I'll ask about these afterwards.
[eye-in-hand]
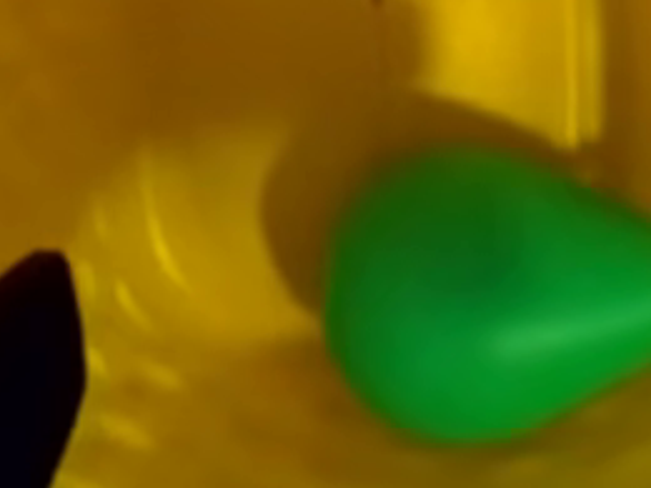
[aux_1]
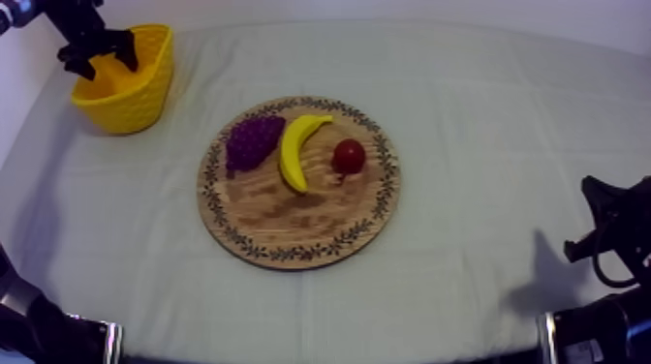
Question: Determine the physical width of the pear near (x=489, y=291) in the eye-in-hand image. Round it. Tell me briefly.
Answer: The pear near (x=489, y=291) in the eye-in-hand image measures 7 cm across.

